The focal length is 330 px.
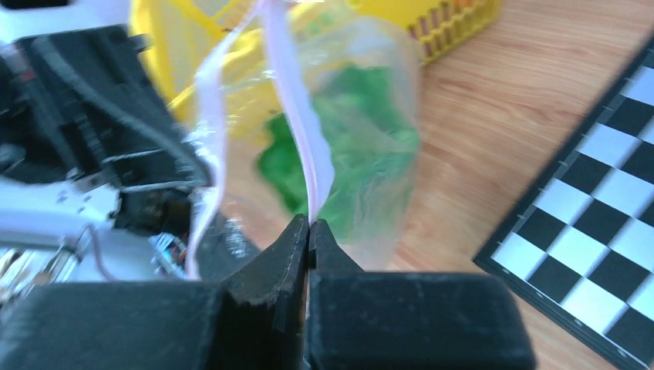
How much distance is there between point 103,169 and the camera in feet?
0.742

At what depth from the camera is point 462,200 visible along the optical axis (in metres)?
0.419

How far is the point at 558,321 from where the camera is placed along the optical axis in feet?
1.035

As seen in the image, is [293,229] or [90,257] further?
[90,257]

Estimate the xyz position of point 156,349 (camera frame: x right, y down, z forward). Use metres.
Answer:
(-0.015, 0.015, 0.029)

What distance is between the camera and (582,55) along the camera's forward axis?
1.306 ft

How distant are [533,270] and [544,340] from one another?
79 millimetres

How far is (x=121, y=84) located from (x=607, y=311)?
43.4 cm

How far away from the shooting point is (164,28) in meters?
0.471

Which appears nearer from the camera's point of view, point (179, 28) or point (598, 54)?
point (598, 54)

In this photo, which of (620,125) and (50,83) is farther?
(620,125)

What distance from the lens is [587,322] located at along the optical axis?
0.994ft

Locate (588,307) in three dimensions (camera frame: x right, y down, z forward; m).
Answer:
(0.248, 0.116, 0.305)

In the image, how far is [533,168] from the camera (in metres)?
0.391

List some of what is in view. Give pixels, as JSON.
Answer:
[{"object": "pink zipper strip", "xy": [297, 116]}]

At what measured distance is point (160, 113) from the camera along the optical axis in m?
0.205

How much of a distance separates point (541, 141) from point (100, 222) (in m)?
0.623

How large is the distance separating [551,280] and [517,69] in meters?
0.269
